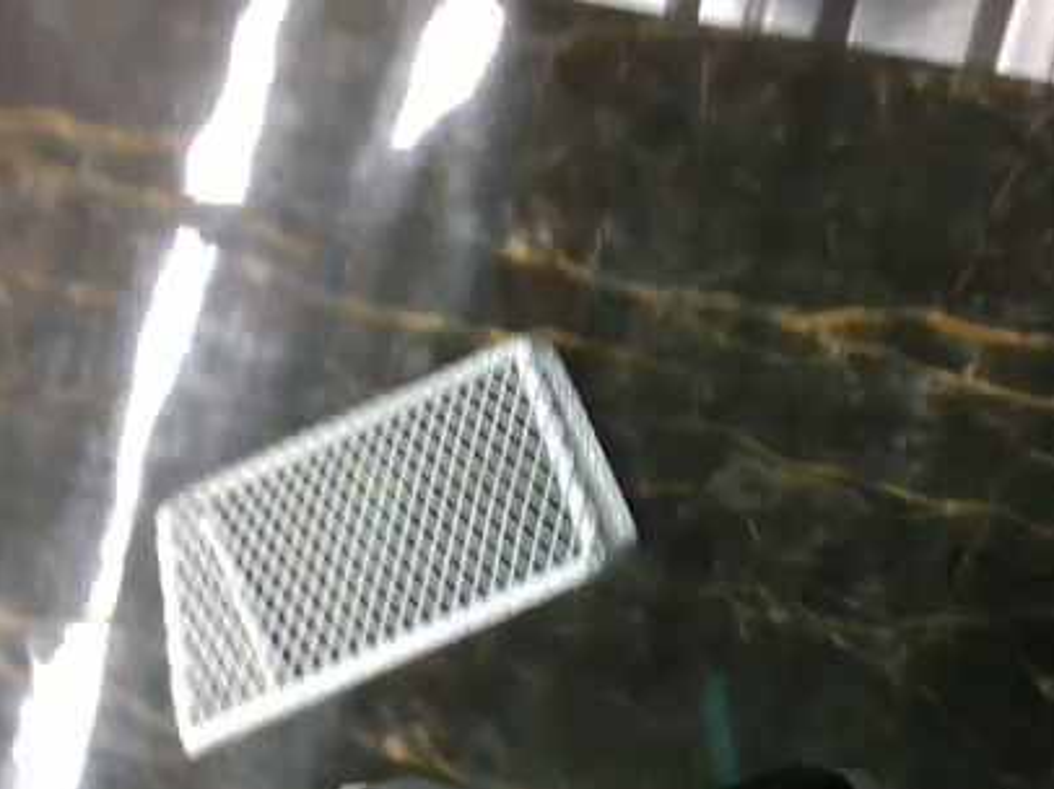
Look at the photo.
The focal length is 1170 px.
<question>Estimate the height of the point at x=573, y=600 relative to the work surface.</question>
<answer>0.000 metres</answer>
